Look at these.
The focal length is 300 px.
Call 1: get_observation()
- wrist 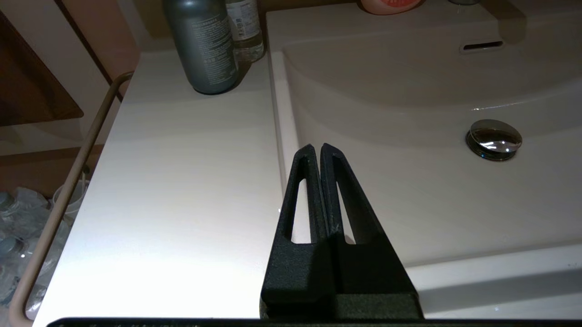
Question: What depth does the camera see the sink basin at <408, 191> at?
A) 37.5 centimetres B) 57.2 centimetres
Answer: A) 37.5 centimetres

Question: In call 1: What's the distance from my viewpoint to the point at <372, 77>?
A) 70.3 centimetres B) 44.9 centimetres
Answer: B) 44.9 centimetres

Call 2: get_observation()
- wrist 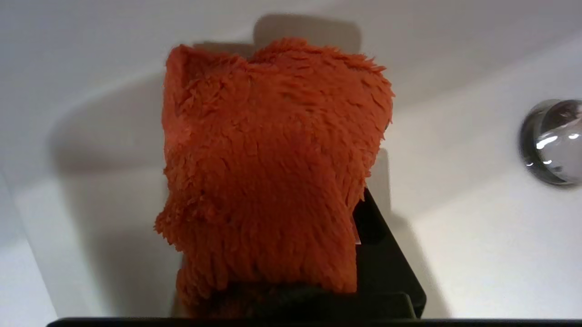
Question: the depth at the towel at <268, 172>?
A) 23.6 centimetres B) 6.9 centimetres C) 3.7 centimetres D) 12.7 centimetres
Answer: B) 6.9 centimetres

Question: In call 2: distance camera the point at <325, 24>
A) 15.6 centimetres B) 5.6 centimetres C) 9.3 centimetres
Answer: A) 15.6 centimetres

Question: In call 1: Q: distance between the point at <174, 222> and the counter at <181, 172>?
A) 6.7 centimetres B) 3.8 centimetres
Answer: A) 6.7 centimetres

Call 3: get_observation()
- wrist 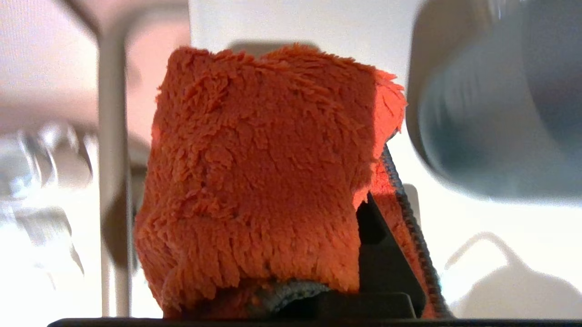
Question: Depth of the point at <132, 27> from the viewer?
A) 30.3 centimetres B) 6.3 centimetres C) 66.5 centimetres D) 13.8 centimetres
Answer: D) 13.8 centimetres

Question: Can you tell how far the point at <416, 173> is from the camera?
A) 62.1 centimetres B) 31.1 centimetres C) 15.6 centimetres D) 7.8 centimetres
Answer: C) 15.6 centimetres

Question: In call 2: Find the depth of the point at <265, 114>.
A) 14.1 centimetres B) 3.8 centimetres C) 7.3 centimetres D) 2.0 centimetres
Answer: C) 7.3 centimetres

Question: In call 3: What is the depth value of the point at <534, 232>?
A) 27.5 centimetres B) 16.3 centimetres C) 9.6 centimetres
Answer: B) 16.3 centimetres

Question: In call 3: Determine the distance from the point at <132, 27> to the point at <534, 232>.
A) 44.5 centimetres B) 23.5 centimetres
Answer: B) 23.5 centimetres

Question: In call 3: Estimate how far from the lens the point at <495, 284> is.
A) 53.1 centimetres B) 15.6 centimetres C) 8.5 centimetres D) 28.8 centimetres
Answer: B) 15.6 centimetres

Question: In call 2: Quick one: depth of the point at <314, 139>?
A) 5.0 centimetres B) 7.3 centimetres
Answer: B) 7.3 centimetres

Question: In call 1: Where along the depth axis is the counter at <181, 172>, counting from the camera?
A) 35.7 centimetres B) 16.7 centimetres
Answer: A) 35.7 centimetres

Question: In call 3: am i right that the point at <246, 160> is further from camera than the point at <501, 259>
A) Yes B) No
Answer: B) No

